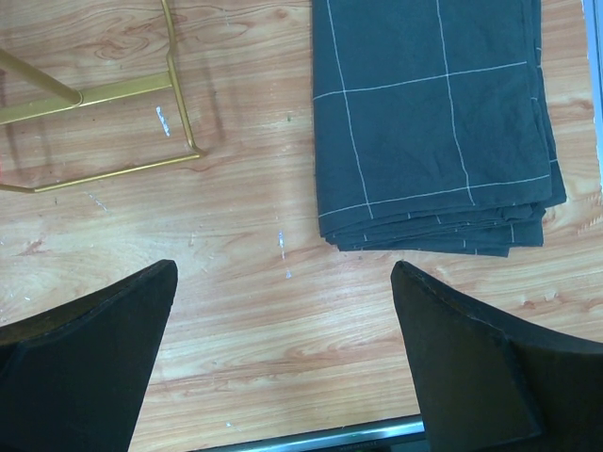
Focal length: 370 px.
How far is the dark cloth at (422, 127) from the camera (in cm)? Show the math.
Actual size ~ 19.6 cm
Endpoints: (315, 127), (551, 127)
Apparent size = 551 - 315 = 236 px
Distance from the camera = focal length * actual size / apparent size = 370 * 19.6 / 236 = 30.7 cm
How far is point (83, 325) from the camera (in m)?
0.086
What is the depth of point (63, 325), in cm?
8.2
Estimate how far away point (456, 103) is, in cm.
29.6
